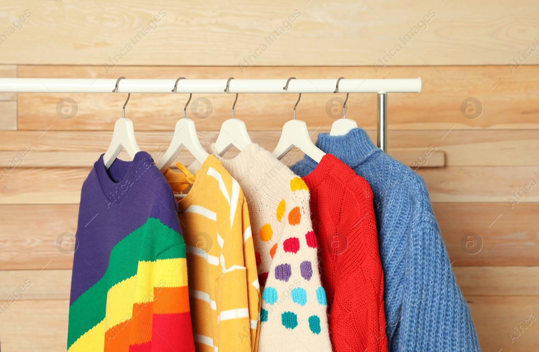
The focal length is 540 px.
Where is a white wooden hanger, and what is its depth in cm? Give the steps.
Position in the image: (183, 139)
Edges: (163, 172), (185, 78)
Size in the image = sqrt((185 - 163)^2 + (172 - 78)^2) = 97 px
Physical size ≈ 23.2 cm
Depth = focal length * physical size / size in the image = 540 * 23.2 / 97 = 129.2 cm
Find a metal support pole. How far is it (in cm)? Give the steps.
Position in the image: (382, 122)
Edges: (382, 93), (384, 152)
Size in the image = sqrt((384 - 382)^2 + (152 - 93)^2) = 59 px
Physical size ≈ 14.3 cm
Depth = focal length * physical size / size in the image = 540 * 14.3 / 59 = 130.9 cm
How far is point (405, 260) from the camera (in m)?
1.068
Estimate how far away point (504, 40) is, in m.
1.963
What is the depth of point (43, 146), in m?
1.946
